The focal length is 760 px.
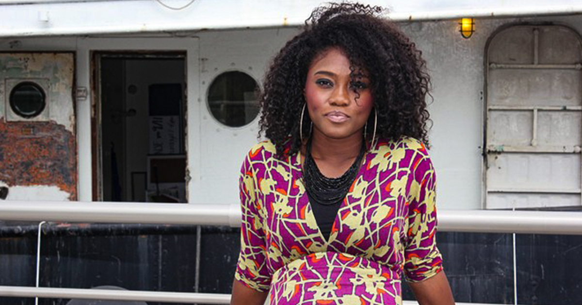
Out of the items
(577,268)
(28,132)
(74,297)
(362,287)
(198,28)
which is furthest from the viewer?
(28,132)

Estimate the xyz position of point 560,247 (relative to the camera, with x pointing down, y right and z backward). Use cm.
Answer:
(60, 170, -481)

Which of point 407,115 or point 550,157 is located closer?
point 407,115

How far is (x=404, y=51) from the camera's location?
1.79 meters

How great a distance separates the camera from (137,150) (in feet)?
35.0

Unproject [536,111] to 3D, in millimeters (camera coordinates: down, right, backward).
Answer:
(-327, 1958, -6074)

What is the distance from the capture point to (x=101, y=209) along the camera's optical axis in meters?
2.75

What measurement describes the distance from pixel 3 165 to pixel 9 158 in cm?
9

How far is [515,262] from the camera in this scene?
16.0 ft

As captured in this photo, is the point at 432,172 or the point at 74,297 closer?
the point at 432,172

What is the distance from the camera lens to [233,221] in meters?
2.64

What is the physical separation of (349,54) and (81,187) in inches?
220

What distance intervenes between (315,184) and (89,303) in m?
2.61

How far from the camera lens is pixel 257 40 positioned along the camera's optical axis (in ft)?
21.5

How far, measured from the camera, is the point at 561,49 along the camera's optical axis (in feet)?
19.8

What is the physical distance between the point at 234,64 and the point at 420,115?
4.90 meters

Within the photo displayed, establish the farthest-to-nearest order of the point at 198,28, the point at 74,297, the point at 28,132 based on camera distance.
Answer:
the point at 28,132 > the point at 198,28 > the point at 74,297

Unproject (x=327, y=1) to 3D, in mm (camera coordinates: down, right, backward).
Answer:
(-1151, 279, -5805)

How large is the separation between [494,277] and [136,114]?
6795 mm

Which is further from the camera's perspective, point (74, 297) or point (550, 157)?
point (550, 157)

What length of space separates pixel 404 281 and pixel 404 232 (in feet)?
10.0

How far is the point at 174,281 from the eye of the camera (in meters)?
5.07

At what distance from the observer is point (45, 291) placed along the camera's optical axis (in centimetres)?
296
